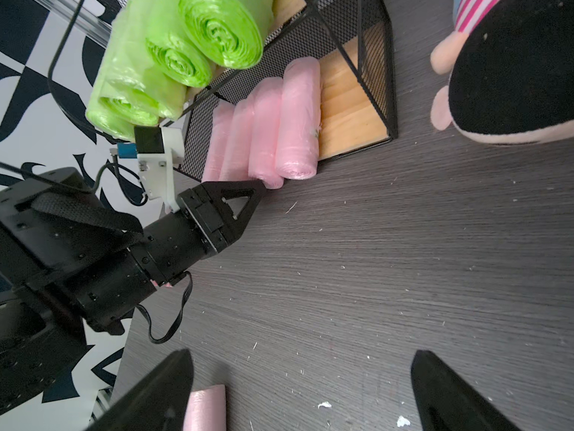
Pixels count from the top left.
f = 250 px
(1) Move the end effector until it points at the doll at <562, 62> — how far in each direction, sideways and vertical?
Solution: Right by 132 mm; up by 97 mm
(2) Move the end effector until it points at the loose pink roll at <205, 413> — how far in each direction, sideways and vertical?
Solution: Left by 121 mm; down by 237 mm
(3) From the camera, how far is the loose pink roll at <205, 413>?
Solution: 298 mm
(4) Approach-axis distance from fingertips to the doll at <562, 62>, please.
Solution: 89 mm
